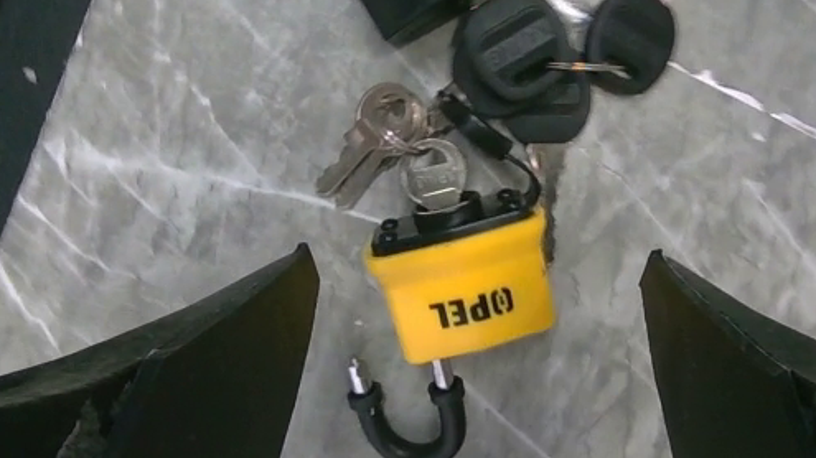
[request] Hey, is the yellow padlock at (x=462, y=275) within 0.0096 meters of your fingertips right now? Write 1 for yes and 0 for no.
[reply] 0
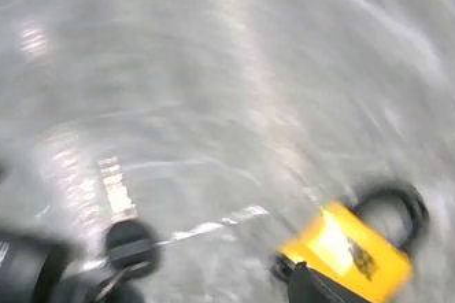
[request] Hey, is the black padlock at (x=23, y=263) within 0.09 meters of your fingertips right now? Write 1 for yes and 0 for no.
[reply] 0
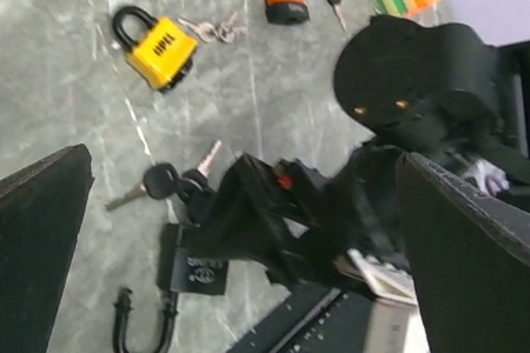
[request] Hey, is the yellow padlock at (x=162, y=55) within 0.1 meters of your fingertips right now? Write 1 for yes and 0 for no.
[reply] 0
